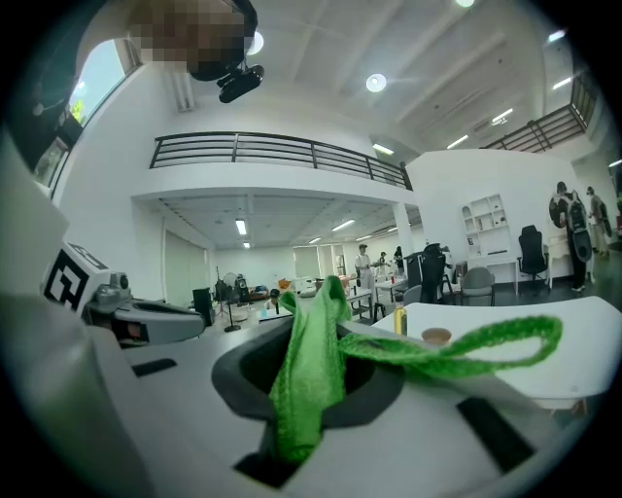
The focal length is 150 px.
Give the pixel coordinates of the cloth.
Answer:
[311, 380]

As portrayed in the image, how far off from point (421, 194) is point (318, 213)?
2.91 metres

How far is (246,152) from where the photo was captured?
7.223 feet

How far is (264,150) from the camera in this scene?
228.9 cm

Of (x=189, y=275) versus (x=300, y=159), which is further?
(x=189, y=275)

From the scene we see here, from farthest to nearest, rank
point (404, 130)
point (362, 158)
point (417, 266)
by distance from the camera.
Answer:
point (404, 130) → point (362, 158) → point (417, 266)

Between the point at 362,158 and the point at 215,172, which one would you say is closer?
the point at 215,172

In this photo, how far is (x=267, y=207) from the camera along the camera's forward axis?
319.6 cm

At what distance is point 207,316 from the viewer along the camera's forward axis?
330.9cm

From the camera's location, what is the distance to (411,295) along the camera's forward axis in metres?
1.19

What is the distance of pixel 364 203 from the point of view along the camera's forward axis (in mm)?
3569

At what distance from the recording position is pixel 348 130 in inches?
129.37

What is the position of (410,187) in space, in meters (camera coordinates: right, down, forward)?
(2.933, -1.737, 3.590)

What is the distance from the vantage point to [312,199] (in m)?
3.07

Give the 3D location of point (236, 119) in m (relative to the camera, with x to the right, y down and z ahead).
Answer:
(-1.500, -2.644, 2.270)

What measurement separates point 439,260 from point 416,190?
3.04 m

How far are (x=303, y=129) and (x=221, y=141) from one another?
5.862 ft

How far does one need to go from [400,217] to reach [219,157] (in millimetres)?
4004
